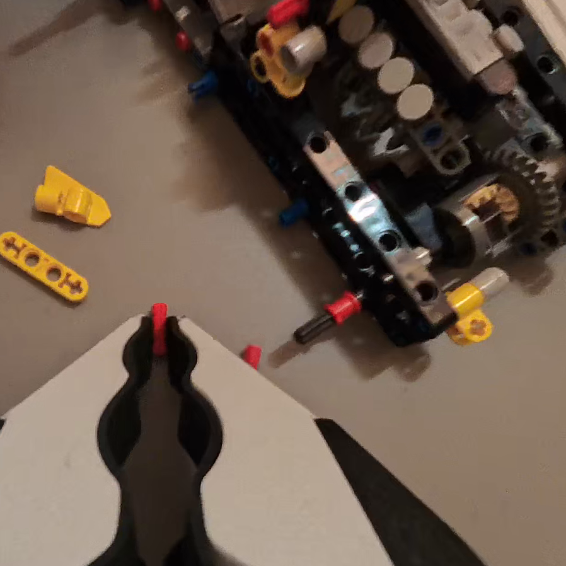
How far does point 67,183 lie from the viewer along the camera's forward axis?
0.153 metres

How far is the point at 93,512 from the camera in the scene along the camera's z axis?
6.7 cm

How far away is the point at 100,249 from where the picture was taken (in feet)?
0.501

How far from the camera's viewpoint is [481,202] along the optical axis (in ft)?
0.532

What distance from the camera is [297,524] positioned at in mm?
72

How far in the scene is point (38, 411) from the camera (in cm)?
8.6

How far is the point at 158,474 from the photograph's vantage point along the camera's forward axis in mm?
138

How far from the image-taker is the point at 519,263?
0.602 feet
